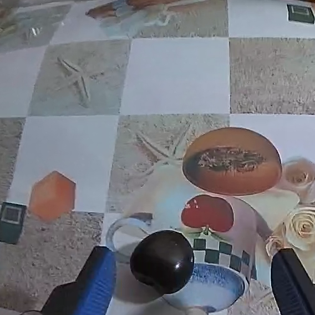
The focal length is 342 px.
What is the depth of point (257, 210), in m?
0.17
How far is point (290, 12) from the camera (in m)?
0.23
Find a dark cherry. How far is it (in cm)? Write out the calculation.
Position in the image: (161, 261)
Edge pixels: (137, 244), (191, 276)
Size in the image = √((191 - 137)² + (276 - 244)²) = 63 px
Actual size ≈ 2.8 cm
Distance from the camera = focal length · actual size / size in the image = 342 · 2.8 / 63 = 15.2 cm
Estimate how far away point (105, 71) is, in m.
0.22
